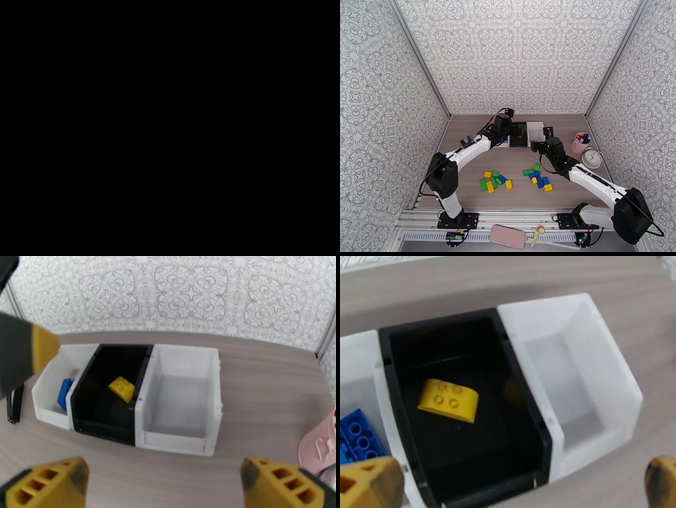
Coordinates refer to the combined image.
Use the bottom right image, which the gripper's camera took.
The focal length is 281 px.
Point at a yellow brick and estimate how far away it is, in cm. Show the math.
Position in the image: (446, 400)
Edge pixels: (422, 392), (477, 407)
Size in the image = sqrt((477 - 422)^2 + (407 - 392)^2) = 57 px
Actual size: about 6.0 cm
Depth = focal length * actual size / size in the image = 281 * 6.0 / 57 = 29.6 cm
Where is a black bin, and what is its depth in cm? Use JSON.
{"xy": [472, 451], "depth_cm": 27.6}
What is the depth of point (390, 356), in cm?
22.0
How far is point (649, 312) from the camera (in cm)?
47.6
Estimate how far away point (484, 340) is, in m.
0.296
